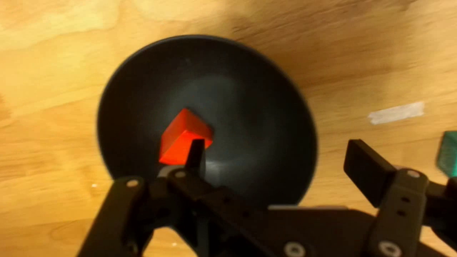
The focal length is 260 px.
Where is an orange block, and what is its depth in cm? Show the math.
Location: (187, 129)
Edges: (164, 163), (201, 120)
Size in pixels = sqrt((201 - 164)**2 + (163 - 120)**2) = 57 px
Real size ~ 5.2 cm
Distance from the camera = focal length * real size / size in pixels = 260 * 5.2 / 57 = 23.7 cm
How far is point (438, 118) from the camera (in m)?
0.218
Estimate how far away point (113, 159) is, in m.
0.227
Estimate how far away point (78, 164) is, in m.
0.313
